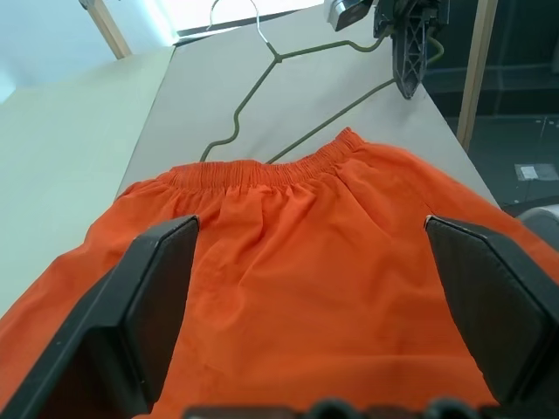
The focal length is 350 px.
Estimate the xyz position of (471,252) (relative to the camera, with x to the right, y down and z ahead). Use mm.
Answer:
(46, 10, 82)

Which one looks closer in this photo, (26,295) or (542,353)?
(542,353)

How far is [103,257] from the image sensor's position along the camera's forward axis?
0.949ft

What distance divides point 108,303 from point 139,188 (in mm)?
301

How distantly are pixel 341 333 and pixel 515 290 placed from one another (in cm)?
16.2

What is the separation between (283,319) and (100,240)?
182 millimetres

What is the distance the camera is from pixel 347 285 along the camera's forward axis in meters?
0.237

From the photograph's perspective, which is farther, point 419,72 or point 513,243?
point 419,72

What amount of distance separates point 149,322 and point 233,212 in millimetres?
229

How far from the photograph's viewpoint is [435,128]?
0.354m

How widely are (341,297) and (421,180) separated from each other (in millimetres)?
112

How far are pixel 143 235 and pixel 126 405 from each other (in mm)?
36

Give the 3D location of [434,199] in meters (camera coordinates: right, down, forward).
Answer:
(0.114, -0.008, 0.252)

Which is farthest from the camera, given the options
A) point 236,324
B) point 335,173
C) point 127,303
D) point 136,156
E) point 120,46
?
point 120,46

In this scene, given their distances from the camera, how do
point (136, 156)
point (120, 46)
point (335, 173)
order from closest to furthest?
point (335, 173) < point (136, 156) < point (120, 46)

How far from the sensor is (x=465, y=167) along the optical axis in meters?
0.302

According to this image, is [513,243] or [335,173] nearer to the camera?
[513,243]

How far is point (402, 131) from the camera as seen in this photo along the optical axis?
1.226 ft

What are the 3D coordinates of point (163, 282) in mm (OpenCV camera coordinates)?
(-25, 16, 74)

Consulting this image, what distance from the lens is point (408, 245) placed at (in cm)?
23.9

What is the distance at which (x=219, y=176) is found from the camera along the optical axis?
0.330 metres

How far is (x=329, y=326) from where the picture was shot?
220mm

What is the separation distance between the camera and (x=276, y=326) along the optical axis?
222 mm
